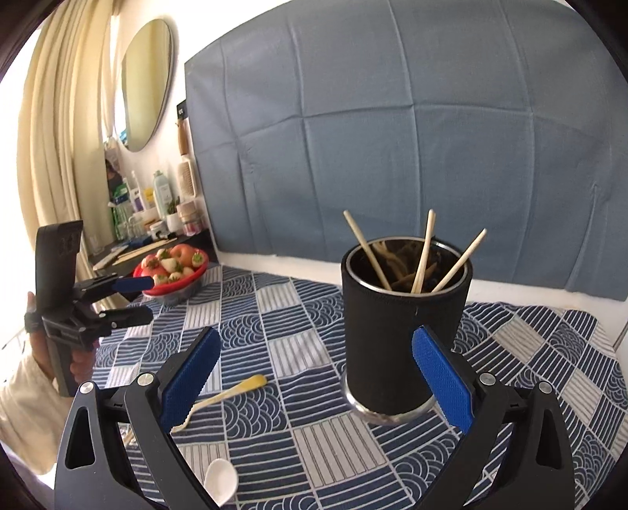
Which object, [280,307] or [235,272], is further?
[235,272]

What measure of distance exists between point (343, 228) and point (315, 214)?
6.5cm

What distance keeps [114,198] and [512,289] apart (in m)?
1.319

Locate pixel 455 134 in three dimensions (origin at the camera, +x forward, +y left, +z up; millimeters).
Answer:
(294, -223, 200)

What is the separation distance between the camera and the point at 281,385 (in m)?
0.265

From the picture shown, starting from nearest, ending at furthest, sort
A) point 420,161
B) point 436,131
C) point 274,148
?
point 436,131 → point 420,161 → point 274,148

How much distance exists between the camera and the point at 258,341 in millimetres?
341

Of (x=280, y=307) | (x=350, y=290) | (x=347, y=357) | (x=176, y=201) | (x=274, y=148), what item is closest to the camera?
(x=350, y=290)

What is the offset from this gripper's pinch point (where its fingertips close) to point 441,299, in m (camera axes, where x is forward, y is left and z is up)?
(0.005, -0.079, 0.013)

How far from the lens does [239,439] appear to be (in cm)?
19.7

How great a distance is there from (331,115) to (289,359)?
0.405 meters

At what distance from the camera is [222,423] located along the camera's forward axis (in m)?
0.216

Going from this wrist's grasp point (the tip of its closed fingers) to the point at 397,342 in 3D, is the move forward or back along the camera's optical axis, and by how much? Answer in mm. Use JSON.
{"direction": "forward", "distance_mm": 27}

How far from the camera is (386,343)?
161mm

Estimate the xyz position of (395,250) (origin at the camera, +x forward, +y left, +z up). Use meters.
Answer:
(0.223, -0.079, 0.010)

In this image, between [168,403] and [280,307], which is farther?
[280,307]

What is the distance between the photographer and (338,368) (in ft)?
0.921

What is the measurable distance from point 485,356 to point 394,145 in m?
0.349

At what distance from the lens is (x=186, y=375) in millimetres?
75

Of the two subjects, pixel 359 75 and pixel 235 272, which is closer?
pixel 359 75

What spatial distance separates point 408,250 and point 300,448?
0.225 m

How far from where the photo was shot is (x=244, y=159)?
51.5cm

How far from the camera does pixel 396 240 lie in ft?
0.725

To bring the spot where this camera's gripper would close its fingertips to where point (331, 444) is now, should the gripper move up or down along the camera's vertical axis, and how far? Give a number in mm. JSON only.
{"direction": "down", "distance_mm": 145}

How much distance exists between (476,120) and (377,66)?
0.185 meters

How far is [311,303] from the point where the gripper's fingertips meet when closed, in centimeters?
29.1

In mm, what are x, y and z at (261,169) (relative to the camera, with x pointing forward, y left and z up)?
(503, 115, 204)
